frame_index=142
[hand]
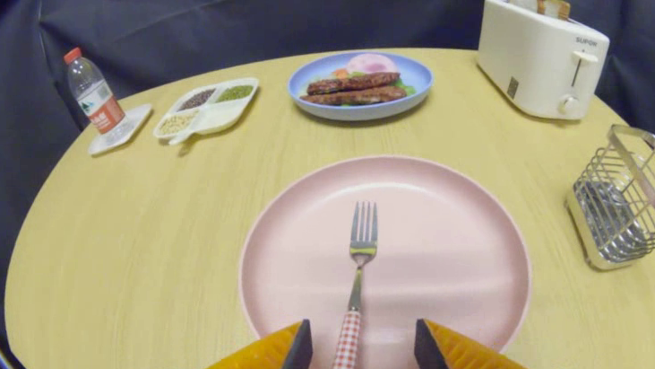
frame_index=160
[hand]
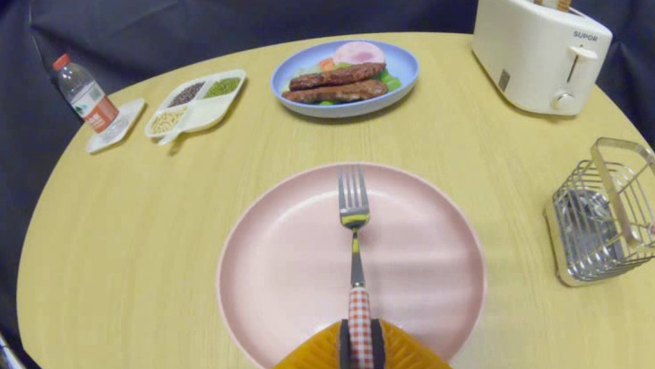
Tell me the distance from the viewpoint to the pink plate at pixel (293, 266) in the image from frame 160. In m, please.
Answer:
0.220
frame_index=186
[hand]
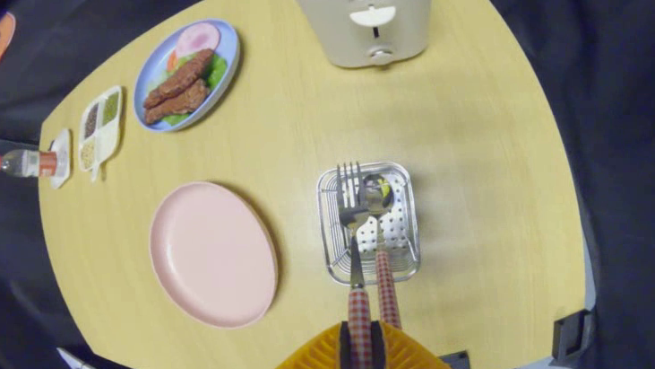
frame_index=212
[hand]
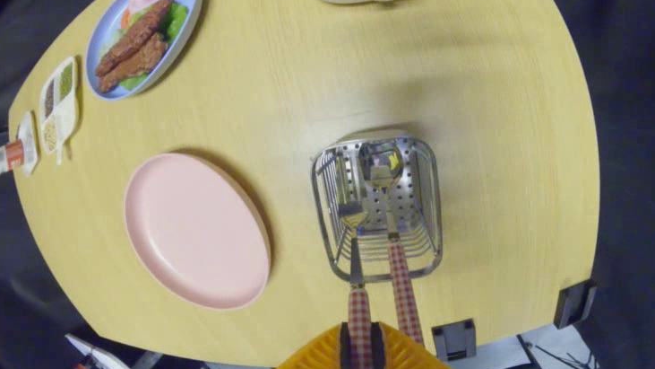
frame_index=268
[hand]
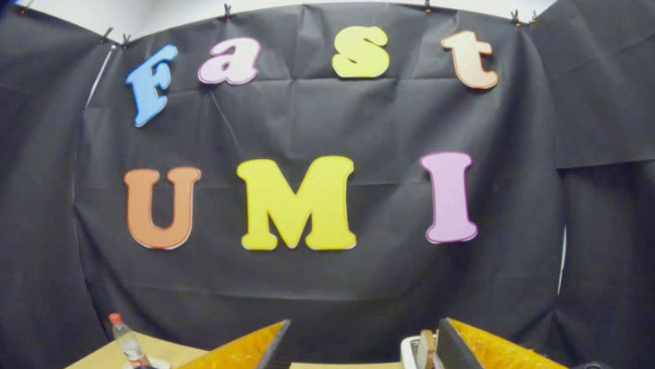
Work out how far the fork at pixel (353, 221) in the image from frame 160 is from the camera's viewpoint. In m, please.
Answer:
0.193
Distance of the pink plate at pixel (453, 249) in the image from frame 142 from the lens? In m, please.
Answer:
0.191
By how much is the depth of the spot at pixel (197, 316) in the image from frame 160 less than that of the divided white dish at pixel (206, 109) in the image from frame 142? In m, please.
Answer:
0.181
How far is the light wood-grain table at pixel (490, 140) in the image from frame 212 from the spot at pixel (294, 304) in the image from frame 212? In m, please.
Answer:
0.298
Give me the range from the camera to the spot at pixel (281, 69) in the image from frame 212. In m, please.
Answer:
0.254
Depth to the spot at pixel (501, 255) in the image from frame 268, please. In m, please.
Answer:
0.770
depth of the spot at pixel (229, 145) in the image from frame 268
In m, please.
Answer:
0.895
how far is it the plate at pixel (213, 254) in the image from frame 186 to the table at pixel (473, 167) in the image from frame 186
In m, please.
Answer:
0.339
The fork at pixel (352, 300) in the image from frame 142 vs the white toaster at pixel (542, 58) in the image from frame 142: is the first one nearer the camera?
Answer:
yes
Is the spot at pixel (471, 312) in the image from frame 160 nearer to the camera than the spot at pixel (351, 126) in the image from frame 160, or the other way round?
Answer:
spot at pixel (471, 312) in the image from frame 160
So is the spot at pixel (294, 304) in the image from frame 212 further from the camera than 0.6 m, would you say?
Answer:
no
